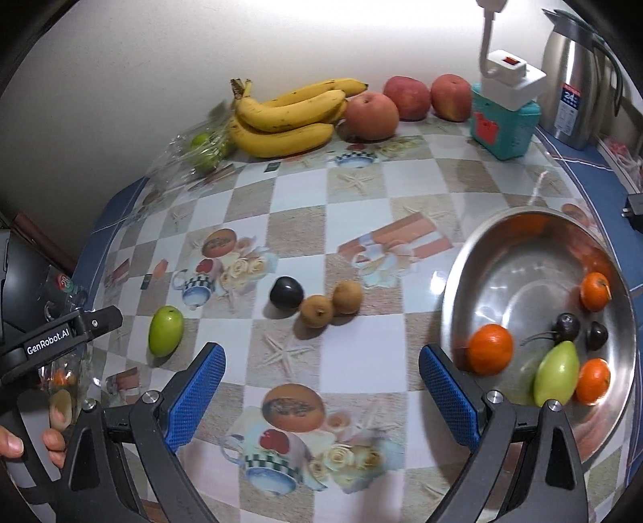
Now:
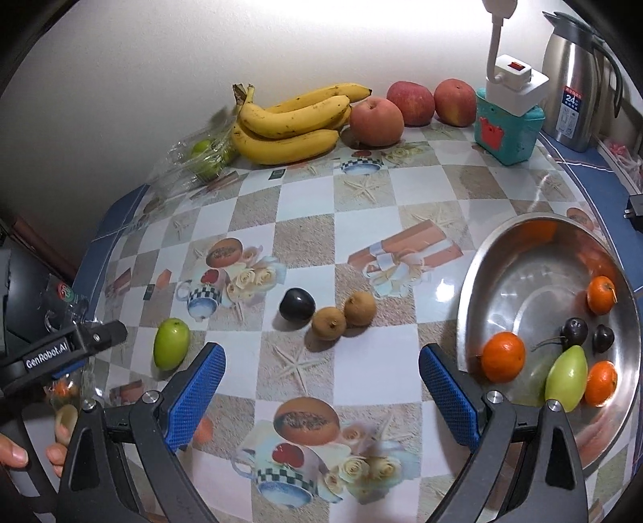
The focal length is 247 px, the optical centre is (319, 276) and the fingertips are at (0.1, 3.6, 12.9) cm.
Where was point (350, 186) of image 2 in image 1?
[343, 179]
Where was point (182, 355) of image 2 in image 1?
[176, 342]
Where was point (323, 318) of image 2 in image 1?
[311, 306]
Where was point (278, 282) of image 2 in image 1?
[269, 271]
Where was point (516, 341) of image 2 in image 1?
[504, 334]
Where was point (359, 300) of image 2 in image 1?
[347, 289]
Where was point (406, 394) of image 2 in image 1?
[392, 384]
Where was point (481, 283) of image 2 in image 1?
[469, 275]
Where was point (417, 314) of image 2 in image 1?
[404, 304]
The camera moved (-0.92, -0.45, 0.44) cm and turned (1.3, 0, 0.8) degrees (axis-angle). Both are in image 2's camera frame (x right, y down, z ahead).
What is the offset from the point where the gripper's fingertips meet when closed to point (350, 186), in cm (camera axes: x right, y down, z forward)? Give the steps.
In image 1: (343, 179)
Lens distortion: small
Without the rotation = (343, 179) rotated by (-1.3, 0, -0.8) degrees = (341, 185)
Shift in x = 341 − 350 = -9 px, too small to triangulate
Estimated depth ≈ 26.7 cm
Right of the camera ≈ 3.5 cm
Down from the camera ≈ -10.2 cm
From the fingertips = (right, down, depth) − fingertips = (3.5, -10.2, 26.7) − (0.1, 3.6, 12.9) = (3.4, -13.8, 13.8) cm
Between the fingers? no
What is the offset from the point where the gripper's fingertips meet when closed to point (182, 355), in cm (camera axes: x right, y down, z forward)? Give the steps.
In image 1: (176, 342)
Lens distortion: too large to triangulate
Estimated depth ≈ 20.9 cm
Right of the camera ≈ -13.7 cm
Down from the camera ≈ 7.9 cm
From the fingertips = (right, down, depth) − fingertips = (-13.7, 7.9, 20.9) − (0.1, 3.6, 12.9) = (-13.8, 4.3, 8.0) cm
Between the fingers? no
